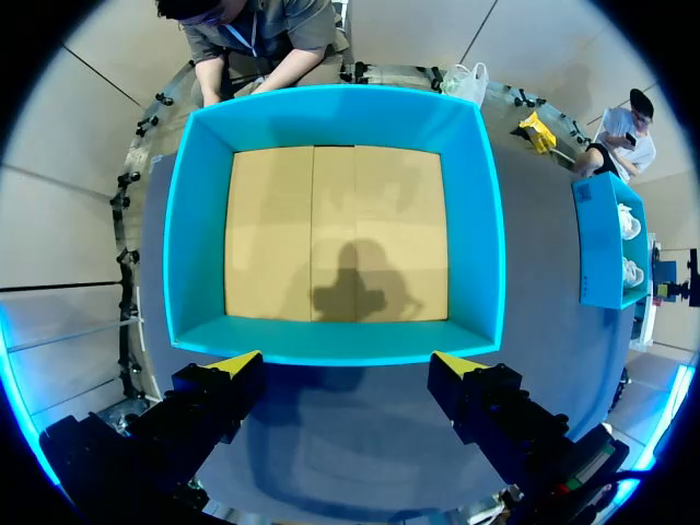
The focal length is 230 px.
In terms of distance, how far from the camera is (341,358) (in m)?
0.204

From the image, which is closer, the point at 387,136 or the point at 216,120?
the point at 216,120

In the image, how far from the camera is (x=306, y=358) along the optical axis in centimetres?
20.2

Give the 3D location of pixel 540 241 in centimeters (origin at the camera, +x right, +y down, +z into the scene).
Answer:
(39.0, -5.3, 34.6)

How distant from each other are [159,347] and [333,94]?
540 millimetres

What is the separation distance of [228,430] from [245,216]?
1.093 ft

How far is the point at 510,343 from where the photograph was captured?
34.5 centimetres

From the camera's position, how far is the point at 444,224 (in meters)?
0.339

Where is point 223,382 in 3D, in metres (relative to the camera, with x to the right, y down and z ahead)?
(-0.043, 0.039, 0.064)

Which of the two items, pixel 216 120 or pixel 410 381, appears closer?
pixel 216 120

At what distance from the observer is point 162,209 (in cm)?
34.4

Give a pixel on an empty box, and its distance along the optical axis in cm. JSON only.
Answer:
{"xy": [193, 218], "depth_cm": 24.9}

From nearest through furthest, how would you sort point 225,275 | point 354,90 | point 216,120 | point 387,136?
point 354,90 → point 216,120 → point 387,136 → point 225,275

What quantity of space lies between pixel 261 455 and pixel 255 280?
37.6cm

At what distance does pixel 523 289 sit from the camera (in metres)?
0.345

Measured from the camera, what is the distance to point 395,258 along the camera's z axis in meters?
0.338

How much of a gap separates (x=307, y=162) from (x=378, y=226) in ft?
0.501

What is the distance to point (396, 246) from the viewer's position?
1.110 feet
